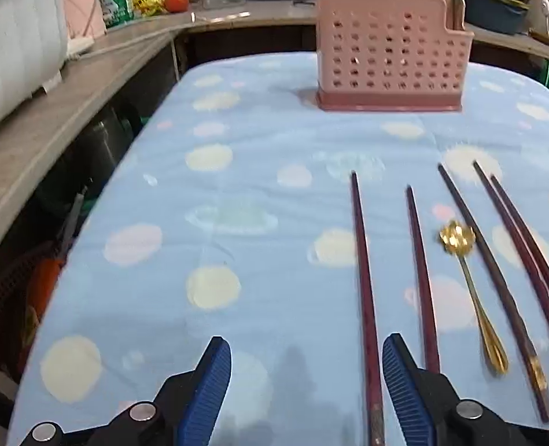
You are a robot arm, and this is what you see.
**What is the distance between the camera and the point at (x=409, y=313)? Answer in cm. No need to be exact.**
20 centimetres.

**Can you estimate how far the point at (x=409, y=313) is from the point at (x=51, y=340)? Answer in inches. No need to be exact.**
9 inches.

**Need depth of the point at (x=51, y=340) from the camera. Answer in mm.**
199 millimetres.

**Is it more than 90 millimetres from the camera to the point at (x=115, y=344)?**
Yes.

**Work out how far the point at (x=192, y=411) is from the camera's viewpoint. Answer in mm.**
78 millimetres.

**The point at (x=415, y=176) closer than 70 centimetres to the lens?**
Yes.

